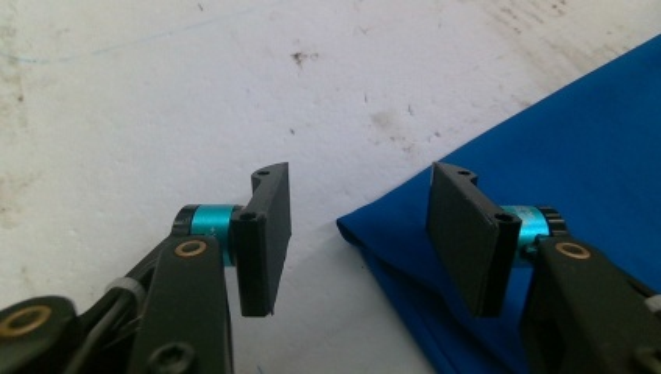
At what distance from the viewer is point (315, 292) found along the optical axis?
0.112 metres

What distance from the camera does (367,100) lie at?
6.07 inches

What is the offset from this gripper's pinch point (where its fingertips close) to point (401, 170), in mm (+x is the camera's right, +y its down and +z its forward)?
(19, -9, 27)

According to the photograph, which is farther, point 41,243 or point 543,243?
point 41,243

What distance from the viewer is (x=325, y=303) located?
11.1 cm

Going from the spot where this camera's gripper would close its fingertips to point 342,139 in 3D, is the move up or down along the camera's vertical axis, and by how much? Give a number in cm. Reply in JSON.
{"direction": "up", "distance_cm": 2.2}

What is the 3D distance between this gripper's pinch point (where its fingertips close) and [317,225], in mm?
22

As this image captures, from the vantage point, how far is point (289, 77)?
0.507 feet

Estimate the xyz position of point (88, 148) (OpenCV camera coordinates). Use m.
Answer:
(-0.090, -0.014, 0.125)

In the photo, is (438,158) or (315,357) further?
(438,158)

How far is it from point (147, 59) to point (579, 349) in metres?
0.174

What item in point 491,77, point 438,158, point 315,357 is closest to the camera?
point 315,357

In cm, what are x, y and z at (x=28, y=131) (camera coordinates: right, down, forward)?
(-11.2, -2.1, 12.5)

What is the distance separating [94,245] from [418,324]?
0.357 feet

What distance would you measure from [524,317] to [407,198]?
0.060 meters

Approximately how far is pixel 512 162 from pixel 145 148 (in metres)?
0.145

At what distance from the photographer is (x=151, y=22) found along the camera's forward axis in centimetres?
16.0

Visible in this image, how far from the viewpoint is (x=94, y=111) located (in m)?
0.133

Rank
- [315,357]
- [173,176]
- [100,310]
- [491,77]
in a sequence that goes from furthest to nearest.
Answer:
1. [491,77]
2. [173,176]
3. [315,357]
4. [100,310]

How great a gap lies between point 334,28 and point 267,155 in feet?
0.279

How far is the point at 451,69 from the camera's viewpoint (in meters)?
0.172

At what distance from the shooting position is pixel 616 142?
0.521 ft

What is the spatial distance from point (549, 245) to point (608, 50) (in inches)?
7.78

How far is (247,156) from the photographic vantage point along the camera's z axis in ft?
0.434

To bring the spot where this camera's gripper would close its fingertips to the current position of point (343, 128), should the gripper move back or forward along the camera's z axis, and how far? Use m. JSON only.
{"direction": "forward", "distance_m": 0.033}

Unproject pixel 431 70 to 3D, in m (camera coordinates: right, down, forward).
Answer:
(0.050, -0.058, 0.169)

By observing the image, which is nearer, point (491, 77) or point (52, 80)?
point (52, 80)
